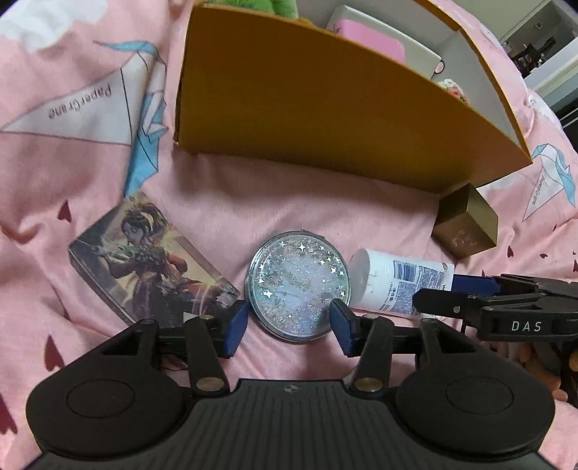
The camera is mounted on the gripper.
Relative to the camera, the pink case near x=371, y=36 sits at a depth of 20 centimeters.
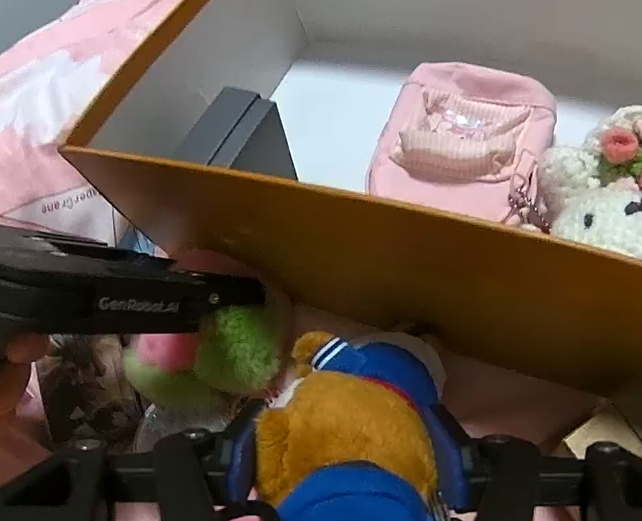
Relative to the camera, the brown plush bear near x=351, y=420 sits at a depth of 12 centimeters.
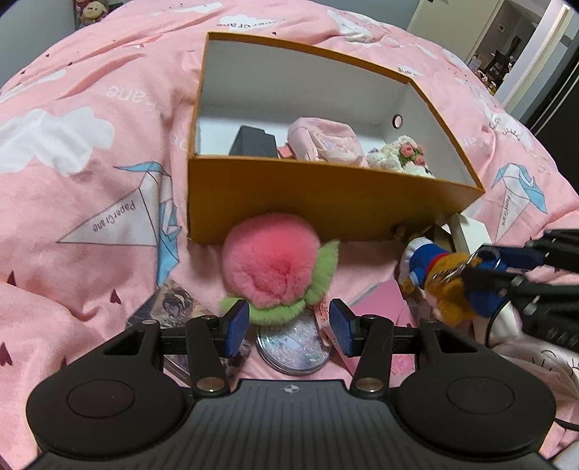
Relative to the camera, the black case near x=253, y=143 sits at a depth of 22 centimeters.
